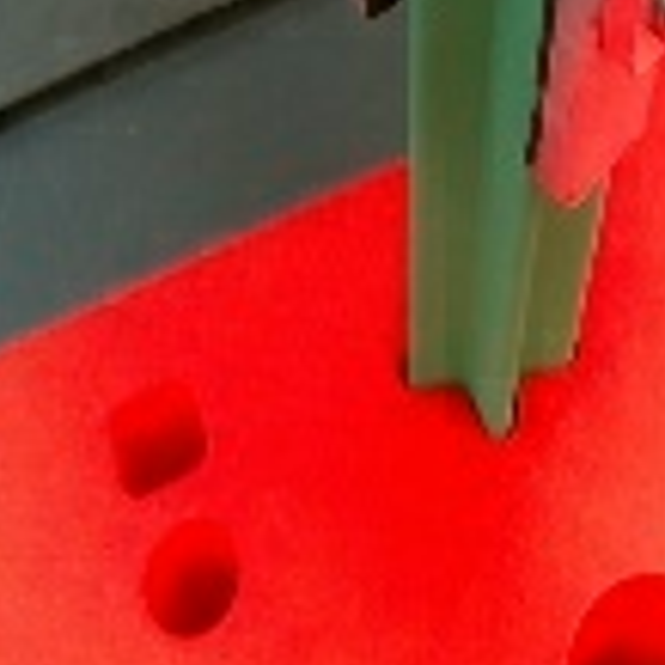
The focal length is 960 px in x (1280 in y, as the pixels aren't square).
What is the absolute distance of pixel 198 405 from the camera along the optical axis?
209 mm

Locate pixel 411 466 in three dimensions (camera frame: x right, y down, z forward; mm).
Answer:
(16, 20, 195)

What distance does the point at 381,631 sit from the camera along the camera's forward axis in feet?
0.595

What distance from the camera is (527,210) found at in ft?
0.490

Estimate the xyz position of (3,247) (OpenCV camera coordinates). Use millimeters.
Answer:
(-100, -20, 301)

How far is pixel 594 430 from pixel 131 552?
9.4 centimetres

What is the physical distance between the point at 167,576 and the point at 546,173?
0.104 metres

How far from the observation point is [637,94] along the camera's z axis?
125mm

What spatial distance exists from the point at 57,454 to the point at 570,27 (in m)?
0.133

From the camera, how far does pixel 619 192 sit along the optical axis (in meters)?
0.221

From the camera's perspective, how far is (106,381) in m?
0.213

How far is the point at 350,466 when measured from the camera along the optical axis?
19.7 cm

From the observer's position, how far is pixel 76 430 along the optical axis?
208mm

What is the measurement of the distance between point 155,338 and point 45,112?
135mm

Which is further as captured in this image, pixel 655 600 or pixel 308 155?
pixel 308 155

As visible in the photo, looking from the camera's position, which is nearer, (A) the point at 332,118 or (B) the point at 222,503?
(B) the point at 222,503

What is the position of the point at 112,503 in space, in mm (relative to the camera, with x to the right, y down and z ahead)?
(-44, 25, 200)

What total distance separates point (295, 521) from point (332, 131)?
0.452 feet

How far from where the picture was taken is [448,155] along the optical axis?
0.514ft
